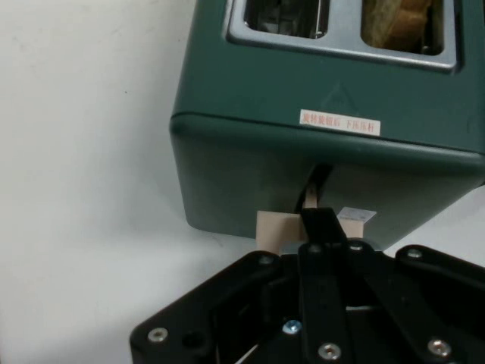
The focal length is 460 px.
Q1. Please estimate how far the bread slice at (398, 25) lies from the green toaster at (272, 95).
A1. 2.9 in

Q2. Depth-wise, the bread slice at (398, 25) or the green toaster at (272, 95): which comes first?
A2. The green toaster

